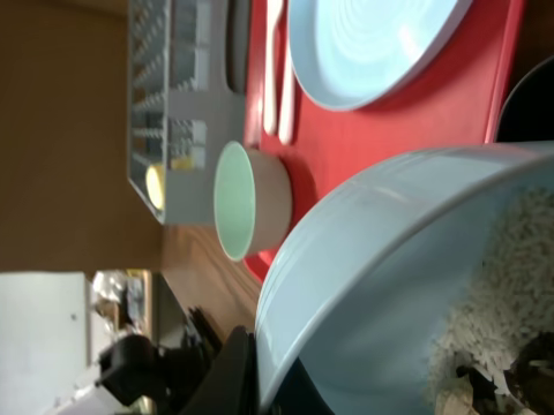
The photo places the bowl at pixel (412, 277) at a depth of 4.9 in.
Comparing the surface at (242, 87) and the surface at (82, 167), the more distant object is the surface at (82, 167).
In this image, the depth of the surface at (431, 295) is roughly 5.2 in.
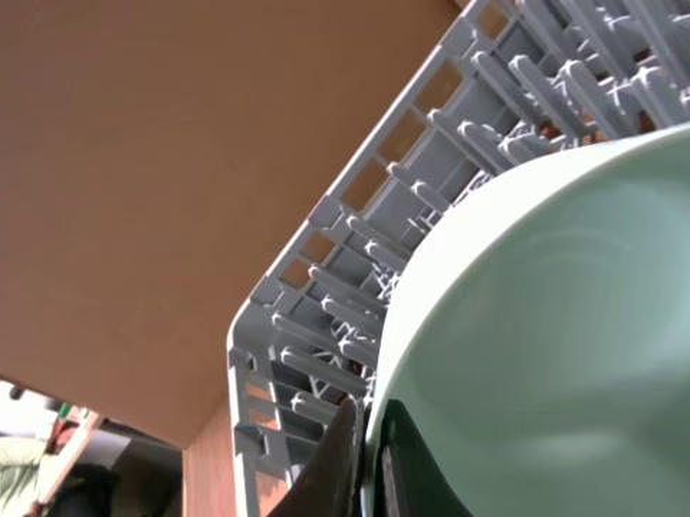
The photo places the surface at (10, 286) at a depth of 21.4 in.
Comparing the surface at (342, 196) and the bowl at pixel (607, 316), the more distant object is the surface at (342, 196).
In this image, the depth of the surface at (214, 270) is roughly 23.2 in.
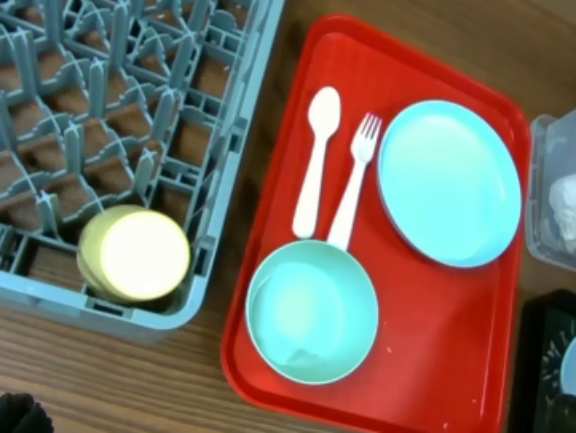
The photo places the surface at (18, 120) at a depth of 17.0 in.
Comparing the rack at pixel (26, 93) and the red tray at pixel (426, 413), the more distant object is the red tray.
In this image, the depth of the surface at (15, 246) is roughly 15.6 in.
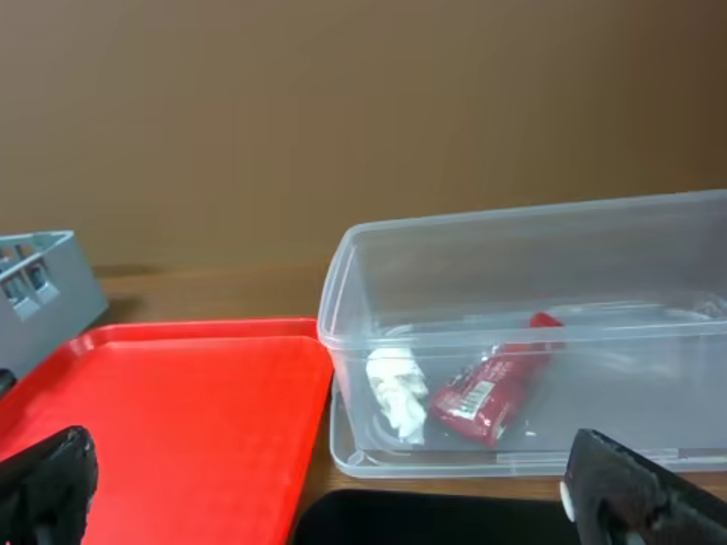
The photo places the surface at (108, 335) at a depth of 19.9 in.
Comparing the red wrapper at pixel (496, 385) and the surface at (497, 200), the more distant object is the surface at (497, 200).
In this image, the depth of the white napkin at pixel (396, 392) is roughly 11.9 in.
